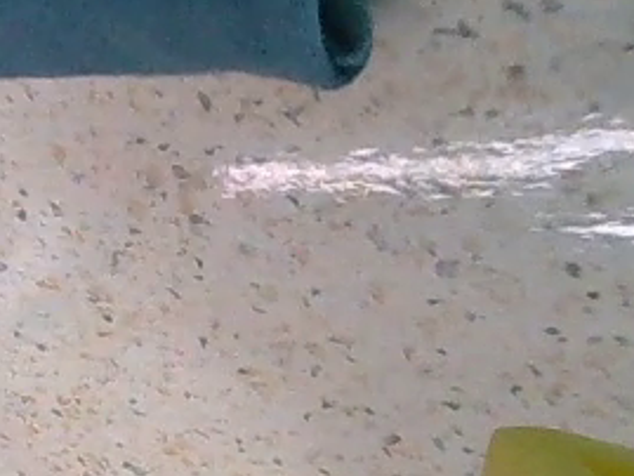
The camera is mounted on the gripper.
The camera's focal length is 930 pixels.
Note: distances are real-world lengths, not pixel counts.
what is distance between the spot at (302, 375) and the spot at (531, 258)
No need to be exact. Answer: 0.05m
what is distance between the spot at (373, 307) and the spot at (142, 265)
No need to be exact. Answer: 0.04m
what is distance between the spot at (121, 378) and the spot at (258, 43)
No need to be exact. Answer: 0.10m
